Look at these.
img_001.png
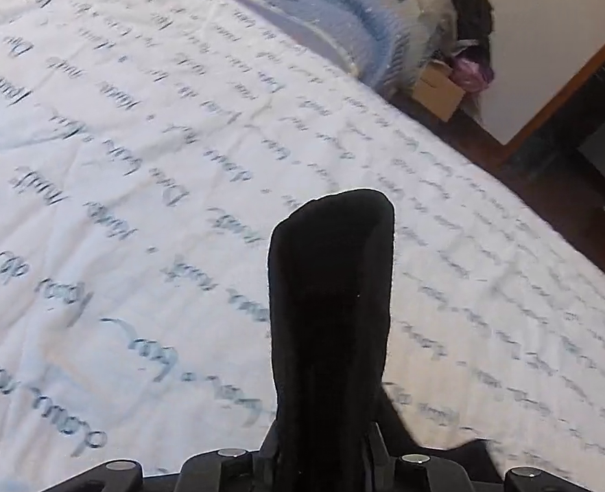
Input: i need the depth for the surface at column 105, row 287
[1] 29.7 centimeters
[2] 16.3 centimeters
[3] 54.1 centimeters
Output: 1
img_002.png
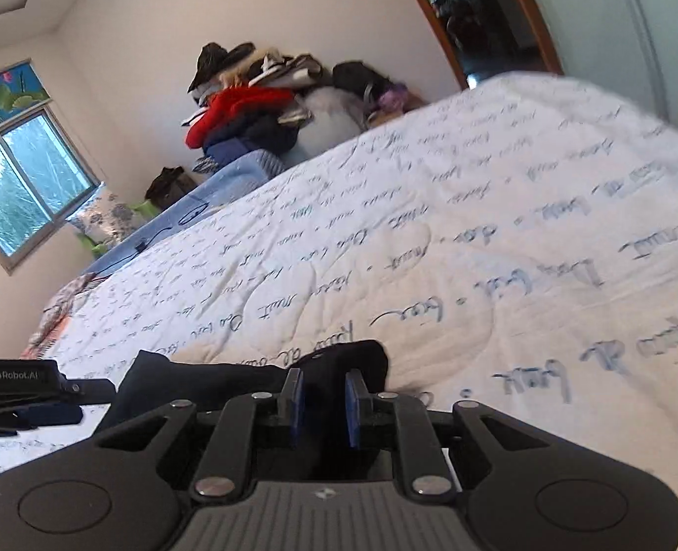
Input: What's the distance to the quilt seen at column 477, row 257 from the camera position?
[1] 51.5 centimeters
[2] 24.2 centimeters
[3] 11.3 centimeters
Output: 2
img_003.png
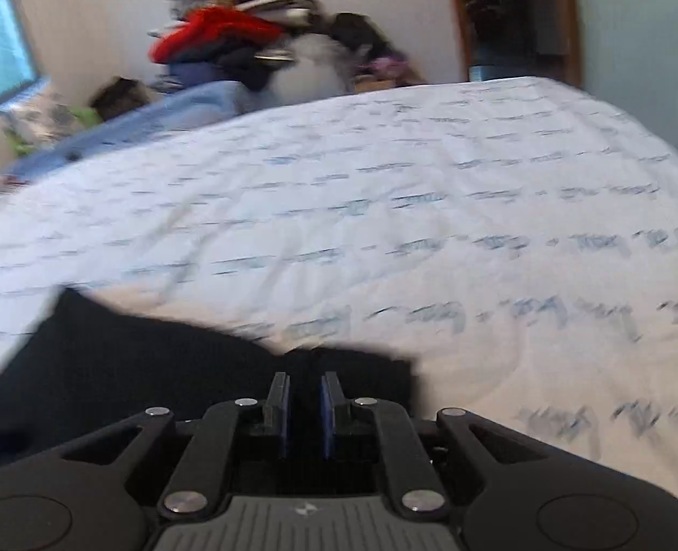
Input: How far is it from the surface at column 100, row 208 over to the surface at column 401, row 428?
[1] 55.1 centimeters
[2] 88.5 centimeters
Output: 1
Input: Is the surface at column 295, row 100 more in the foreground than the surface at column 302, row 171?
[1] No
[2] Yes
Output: 1
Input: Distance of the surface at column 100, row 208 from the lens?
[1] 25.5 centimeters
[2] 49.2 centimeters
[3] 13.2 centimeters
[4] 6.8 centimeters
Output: 2
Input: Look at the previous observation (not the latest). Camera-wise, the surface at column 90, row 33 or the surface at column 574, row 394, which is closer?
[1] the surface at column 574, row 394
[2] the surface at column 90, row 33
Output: 1
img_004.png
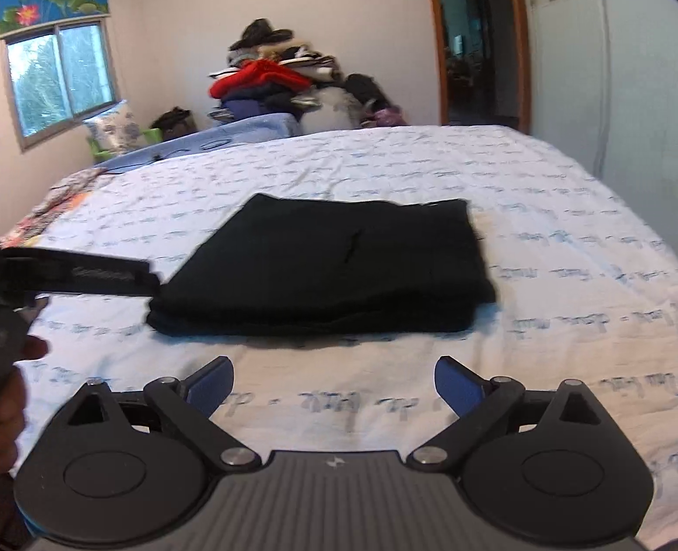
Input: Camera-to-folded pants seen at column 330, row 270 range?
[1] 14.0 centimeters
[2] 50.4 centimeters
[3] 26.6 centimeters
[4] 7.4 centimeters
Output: 3
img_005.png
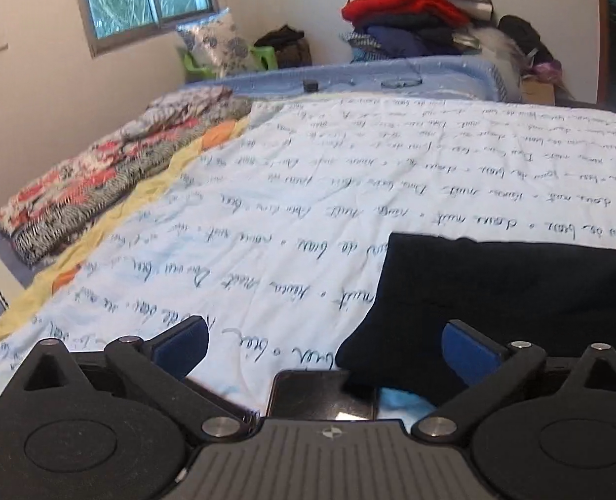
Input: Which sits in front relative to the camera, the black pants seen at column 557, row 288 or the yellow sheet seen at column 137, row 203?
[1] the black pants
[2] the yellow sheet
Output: 1
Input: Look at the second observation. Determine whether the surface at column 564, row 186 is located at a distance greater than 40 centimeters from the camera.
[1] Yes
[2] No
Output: 2
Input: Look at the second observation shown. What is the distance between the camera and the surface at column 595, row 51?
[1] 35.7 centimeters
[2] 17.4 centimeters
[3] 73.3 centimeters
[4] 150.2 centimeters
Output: 3
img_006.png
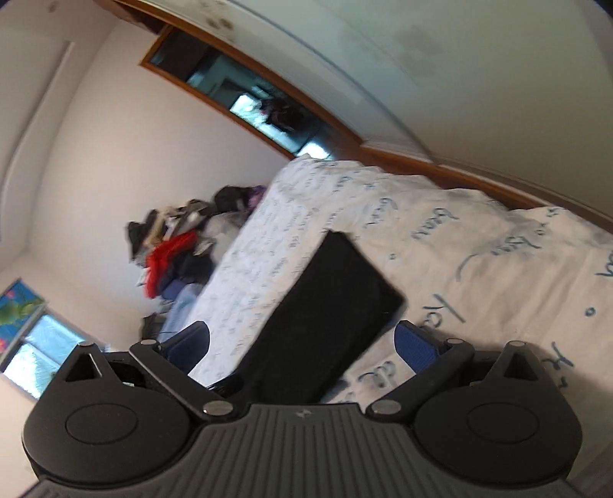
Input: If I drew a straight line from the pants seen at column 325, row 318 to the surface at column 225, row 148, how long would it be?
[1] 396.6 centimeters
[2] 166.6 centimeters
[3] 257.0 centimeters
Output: 3
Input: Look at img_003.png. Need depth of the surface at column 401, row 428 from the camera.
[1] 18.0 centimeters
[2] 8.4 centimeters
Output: 2
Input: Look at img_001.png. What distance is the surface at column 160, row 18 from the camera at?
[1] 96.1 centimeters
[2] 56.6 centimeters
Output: 2
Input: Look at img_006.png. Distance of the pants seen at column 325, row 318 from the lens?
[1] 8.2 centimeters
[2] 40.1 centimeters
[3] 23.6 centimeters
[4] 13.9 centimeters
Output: 3
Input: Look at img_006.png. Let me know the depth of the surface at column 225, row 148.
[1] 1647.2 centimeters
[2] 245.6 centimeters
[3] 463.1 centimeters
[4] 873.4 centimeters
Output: 2
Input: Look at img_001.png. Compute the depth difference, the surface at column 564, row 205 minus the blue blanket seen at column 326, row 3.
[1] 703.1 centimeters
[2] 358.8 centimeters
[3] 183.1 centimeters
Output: 3
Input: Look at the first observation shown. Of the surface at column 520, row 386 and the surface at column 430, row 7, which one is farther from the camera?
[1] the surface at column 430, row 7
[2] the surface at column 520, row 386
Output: 1
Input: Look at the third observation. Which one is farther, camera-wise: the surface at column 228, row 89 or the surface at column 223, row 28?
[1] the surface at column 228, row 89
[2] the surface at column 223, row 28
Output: 2
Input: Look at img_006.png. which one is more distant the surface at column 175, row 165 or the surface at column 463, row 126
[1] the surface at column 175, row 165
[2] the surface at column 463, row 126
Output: 1
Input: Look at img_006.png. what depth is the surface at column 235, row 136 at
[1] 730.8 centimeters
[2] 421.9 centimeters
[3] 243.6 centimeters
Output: 3
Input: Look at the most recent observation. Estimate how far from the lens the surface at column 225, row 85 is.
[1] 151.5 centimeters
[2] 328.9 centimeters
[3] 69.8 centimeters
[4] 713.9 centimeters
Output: 2
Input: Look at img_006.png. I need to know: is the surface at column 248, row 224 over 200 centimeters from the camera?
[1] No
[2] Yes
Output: 1
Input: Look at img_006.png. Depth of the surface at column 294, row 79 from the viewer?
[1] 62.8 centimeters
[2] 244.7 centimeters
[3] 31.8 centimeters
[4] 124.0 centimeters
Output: 4
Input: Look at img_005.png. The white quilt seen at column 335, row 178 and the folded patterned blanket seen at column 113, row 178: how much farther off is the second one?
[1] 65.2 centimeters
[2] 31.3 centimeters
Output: 2
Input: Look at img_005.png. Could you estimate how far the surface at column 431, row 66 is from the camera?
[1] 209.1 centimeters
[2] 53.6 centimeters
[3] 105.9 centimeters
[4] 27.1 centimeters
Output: 3
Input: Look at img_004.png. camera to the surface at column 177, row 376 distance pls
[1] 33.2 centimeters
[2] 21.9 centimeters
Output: 2
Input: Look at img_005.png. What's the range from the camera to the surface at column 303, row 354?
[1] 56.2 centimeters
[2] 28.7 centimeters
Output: 2
